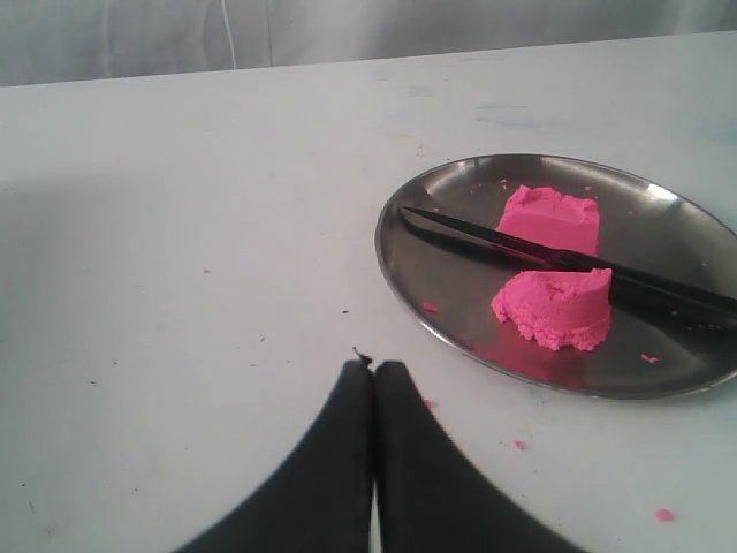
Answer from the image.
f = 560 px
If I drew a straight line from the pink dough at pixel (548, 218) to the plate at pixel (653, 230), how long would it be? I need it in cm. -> 10.1 centimetres
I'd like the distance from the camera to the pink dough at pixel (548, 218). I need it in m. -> 0.395 metres
